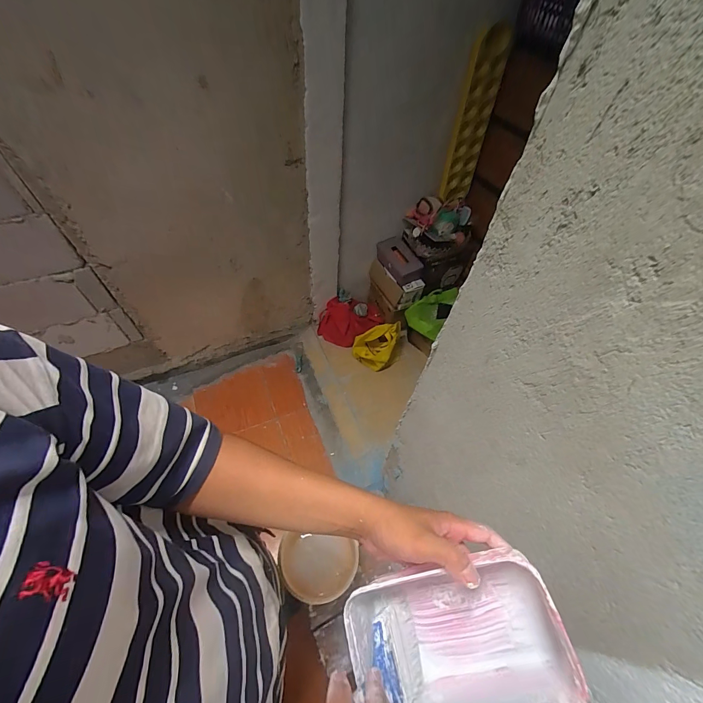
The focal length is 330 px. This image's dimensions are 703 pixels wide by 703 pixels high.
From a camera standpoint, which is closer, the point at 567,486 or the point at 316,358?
the point at 567,486

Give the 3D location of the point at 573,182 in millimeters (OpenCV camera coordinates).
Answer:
(233, -177, 346)

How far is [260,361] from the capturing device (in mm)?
1730

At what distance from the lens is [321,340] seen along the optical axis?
5.663 ft

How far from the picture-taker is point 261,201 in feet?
3.947

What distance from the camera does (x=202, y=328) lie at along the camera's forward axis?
1.541m

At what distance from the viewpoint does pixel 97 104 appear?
2.484 feet

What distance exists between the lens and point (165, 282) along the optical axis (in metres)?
1.314

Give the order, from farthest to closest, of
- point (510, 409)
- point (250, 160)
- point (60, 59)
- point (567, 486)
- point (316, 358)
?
1. point (316, 358)
2. point (250, 160)
3. point (60, 59)
4. point (510, 409)
5. point (567, 486)

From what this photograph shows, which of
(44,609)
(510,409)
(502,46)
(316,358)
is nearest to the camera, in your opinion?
(44,609)

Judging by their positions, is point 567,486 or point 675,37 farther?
point 567,486

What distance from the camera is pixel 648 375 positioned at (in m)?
0.332

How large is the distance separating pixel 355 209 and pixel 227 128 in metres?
0.739

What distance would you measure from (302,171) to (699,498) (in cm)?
120.7

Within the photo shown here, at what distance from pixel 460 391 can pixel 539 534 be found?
10.71 inches

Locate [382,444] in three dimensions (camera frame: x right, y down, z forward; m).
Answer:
(0.133, 0.403, 1.423)

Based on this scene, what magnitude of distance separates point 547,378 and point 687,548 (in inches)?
8.56

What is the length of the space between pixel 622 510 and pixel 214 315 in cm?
154.2

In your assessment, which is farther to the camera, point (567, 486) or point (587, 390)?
point (567, 486)

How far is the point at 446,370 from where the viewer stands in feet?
2.233

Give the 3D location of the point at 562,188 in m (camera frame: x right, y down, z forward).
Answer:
(0.229, -0.176, 0.357)

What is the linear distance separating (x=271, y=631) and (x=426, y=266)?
1422 millimetres

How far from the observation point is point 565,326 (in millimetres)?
403
